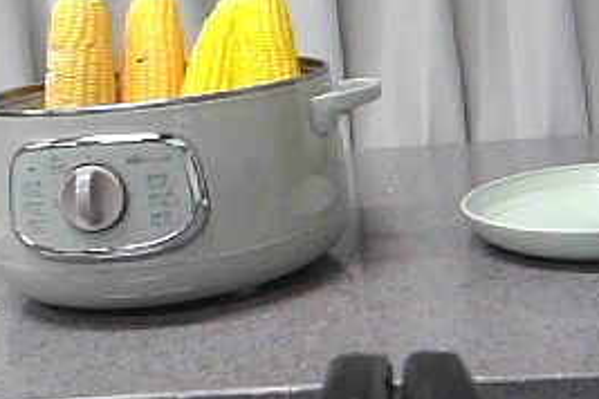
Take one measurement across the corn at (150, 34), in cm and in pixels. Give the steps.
True size ≈ 4.3 cm
Opposite edges: (127, 33), (185, 38)
Size in the image = sqrt((185 - 127)^2 + (38 - 33)^2) = 58 px
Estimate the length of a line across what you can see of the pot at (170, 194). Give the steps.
True size ≈ 12.1 cm
Opposite edges: (162, 102), (181, 300)
Size in the image = sqrt((181 - 162)^2 + (300 - 102)^2) = 199 px
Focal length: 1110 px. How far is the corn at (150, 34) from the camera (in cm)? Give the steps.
Depth = focal length * true size / size in the image = 1110 * 4.3 / 58 = 82.3 cm
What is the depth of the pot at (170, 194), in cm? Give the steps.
Depth = focal length * true size / size in the image = 1110 * 12.1 / 199 = 67.5 cm
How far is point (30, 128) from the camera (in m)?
0.67
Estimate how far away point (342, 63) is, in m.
1.17
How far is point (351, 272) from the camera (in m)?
0.75
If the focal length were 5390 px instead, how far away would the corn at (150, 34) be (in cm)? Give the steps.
Depth = focal length * true size / size in the image = 5390 * 4.3 / 58 = 399.6 cm
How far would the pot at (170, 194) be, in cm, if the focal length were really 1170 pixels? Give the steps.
Depth = focal length * true size / size in the image = 1170 * 12.1 / 199 = 71.1 cm
